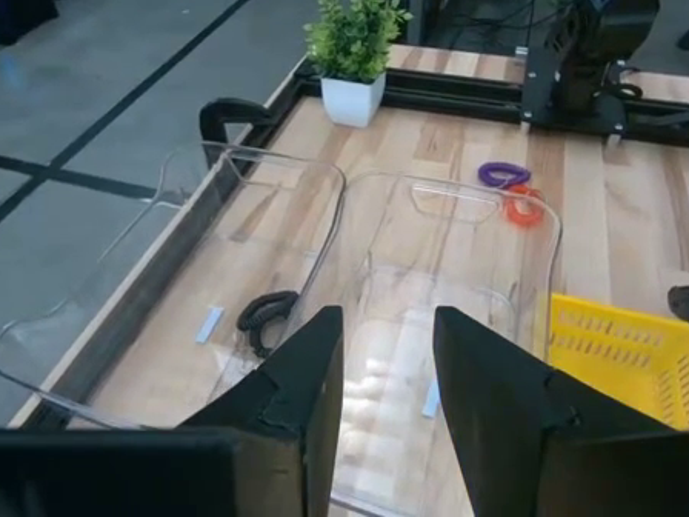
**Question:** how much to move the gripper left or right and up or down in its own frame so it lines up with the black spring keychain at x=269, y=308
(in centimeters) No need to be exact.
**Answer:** 8 centimetres left, 15 centimetres down

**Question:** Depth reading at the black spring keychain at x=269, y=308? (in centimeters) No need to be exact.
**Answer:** roughly 44 centimetres

